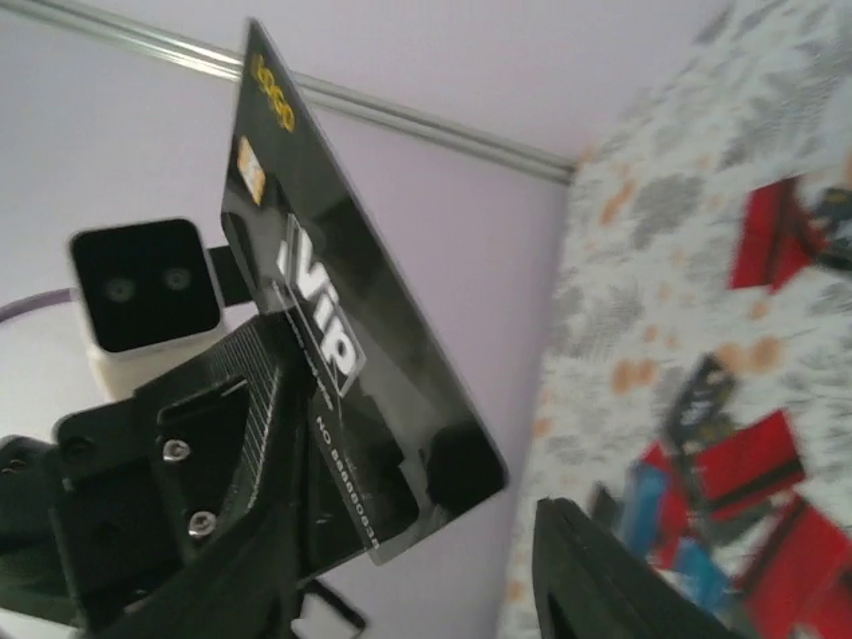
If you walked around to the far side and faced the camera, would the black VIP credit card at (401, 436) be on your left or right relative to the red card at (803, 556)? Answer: right
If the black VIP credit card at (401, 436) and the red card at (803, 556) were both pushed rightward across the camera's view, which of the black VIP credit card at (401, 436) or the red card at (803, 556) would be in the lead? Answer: the red card
